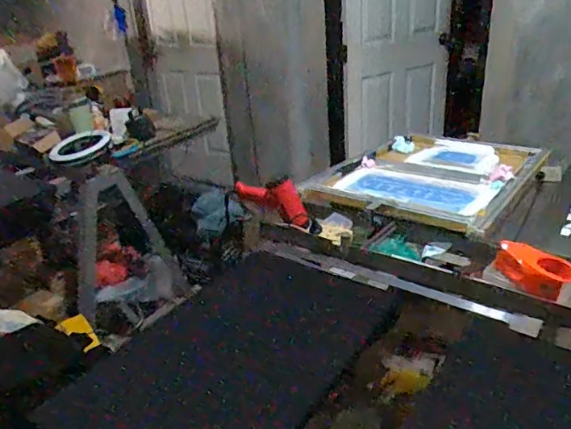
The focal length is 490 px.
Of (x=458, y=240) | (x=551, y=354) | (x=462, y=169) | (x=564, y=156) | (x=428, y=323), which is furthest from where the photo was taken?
(x=564, y=156)

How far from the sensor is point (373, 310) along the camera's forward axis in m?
1.118

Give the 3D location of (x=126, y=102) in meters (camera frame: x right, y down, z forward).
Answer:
(-0.213, -0.150, 0.650)

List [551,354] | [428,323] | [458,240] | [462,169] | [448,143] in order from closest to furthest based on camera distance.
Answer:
[551,354] < [428,323] < [458,240] < [462,169] < [448,143]

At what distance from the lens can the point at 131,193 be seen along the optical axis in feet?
1.994

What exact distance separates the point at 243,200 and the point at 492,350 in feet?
2.232

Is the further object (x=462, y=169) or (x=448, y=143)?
(x=448, y=143)

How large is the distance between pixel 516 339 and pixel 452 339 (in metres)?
0.126

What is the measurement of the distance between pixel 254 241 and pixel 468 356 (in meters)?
0.572

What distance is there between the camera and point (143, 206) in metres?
0.650

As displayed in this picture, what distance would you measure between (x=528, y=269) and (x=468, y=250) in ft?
0.536

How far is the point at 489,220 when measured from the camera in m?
1.166

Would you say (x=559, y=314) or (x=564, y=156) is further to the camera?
(x=564, y=156)

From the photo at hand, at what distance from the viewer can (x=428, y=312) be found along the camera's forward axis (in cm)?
108.4

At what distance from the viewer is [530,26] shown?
218.3 centimetres

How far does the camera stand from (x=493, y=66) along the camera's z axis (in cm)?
233.9

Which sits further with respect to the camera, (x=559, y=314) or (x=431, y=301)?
(x=431, y=301)

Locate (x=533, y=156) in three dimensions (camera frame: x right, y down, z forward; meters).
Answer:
(0.812, -0.189, 1.589)

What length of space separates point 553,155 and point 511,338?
1598mm

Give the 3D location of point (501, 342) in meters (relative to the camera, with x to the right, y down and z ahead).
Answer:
(0.442, 0.262, 0.994)

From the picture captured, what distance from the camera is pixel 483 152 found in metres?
1.704

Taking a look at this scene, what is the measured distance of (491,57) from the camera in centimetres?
233.3

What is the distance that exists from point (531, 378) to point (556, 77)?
5.724 ft
